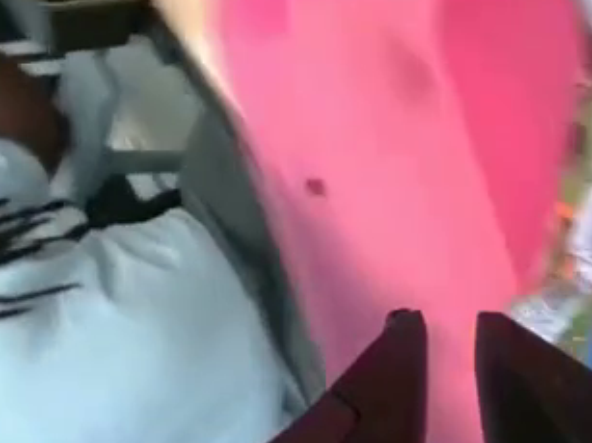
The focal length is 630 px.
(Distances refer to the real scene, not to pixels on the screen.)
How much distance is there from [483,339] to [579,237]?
0.224 ft

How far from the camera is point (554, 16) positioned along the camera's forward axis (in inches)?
6.14

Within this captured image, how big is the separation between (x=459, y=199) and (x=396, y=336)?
11.9 cm

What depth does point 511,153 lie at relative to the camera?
180 millimetres

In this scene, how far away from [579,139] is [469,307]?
0.086 metres

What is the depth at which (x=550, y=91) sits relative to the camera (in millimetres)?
163

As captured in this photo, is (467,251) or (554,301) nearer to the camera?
(554,301)

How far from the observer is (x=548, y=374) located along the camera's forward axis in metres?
0.074

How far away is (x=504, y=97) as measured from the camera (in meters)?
0.176

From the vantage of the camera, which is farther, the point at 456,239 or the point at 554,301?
the point at 456,239

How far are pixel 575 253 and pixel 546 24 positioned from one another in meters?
0.062

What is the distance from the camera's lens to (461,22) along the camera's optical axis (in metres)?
0.180

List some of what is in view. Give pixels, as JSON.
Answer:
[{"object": "white sleeve", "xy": [22, 322]}]

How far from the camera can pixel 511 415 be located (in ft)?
0.261

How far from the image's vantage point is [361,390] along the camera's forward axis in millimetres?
73

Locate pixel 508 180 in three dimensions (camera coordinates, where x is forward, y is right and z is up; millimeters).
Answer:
(184, 65, 13)

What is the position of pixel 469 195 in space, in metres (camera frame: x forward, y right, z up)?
(0.197, 0.057, 0.008)
